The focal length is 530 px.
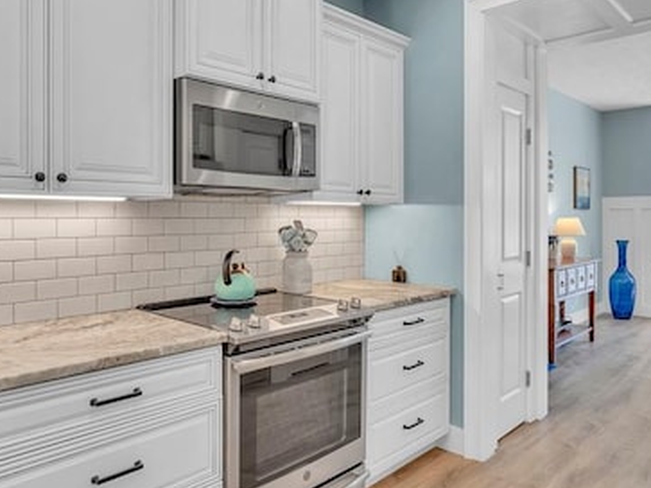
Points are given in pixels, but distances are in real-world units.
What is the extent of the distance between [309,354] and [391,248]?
4.52ft

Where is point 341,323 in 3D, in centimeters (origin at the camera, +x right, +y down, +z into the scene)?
(6, 34, 229)

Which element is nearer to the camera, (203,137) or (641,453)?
(203,137)

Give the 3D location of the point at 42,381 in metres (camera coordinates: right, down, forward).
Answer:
(-0.77, 0.37, 1.42)

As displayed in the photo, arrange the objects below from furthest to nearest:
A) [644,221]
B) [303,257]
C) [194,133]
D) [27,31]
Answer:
[644,221]
[303,257]
[194,133]
[27,31]

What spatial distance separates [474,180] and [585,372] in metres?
2.63

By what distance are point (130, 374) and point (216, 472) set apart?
20.4 inches

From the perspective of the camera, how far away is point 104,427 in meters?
1.57

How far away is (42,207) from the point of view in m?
2.00

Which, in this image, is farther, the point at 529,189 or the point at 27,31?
the point at 529,189

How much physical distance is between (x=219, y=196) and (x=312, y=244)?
0.72 meters

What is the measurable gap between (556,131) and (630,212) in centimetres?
194

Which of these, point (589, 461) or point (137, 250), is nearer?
point (137, 250)

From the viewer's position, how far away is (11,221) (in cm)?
192

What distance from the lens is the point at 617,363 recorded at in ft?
16.2

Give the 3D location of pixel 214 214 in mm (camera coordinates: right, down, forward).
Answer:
(-560, -152, 2624)

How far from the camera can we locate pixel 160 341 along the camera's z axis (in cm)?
172

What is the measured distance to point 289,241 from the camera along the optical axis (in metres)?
2.78

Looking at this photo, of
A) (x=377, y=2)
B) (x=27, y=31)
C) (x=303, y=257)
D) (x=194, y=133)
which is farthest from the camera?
(x=377, y=2)

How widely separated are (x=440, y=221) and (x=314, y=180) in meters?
0.90

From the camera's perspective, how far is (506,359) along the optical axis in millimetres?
3297

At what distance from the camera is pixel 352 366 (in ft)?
7.76

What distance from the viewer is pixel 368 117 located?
9.85ft
